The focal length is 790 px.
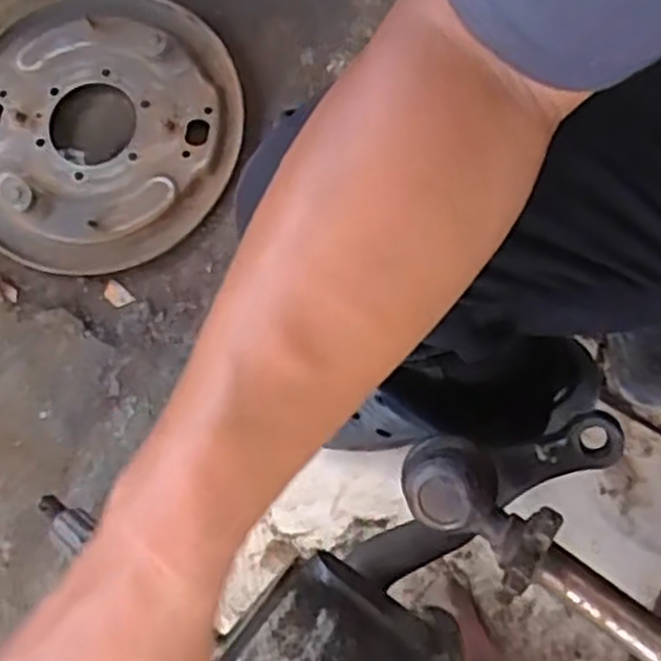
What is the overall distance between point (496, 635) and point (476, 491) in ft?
1.213

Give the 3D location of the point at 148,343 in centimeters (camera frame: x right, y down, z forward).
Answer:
(-17.5, 1.0, 75.5)

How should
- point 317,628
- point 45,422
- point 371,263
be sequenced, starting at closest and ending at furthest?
point 371,263 → point 317,628 → point 45,422

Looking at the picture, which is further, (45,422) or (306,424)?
(45,422)

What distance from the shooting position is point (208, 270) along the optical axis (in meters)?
0.754

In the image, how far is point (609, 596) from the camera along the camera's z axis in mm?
407

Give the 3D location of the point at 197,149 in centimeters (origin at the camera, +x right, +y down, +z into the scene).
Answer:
(-13.2, -18.0, 75.9)

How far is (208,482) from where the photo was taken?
0.264 metres

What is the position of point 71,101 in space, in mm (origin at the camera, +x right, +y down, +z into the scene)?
(-266, -236, 776)

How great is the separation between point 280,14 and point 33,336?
1.338ft

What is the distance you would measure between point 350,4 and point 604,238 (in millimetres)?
508

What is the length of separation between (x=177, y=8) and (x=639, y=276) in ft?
1.928

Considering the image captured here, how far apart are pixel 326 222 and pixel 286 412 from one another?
0.215 ft

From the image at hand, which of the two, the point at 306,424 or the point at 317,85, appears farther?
the point at 317,85

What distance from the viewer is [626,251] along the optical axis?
372 mm

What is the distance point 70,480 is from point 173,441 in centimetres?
51.1

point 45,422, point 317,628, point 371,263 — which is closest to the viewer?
point 371,263

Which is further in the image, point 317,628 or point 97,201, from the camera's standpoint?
point 97,201

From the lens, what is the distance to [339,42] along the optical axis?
753mm

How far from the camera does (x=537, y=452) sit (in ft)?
1.476

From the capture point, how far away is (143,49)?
2.512 ft

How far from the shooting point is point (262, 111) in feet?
2.530

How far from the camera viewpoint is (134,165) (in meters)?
0.762
